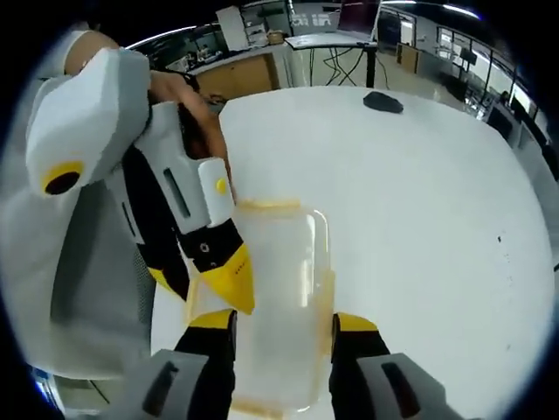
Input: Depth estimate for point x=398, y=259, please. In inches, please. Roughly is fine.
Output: I'd estimate 7in.
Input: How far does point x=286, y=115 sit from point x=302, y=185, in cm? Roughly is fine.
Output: About 22cm, straight-line.
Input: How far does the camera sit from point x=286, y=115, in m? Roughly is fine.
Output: 0.36m, roughly.
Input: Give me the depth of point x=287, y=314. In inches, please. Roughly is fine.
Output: Maybe 7in.
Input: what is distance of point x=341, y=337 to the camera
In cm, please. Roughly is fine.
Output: About 7cm from the camera.
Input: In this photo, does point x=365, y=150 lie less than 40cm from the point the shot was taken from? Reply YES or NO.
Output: YES.
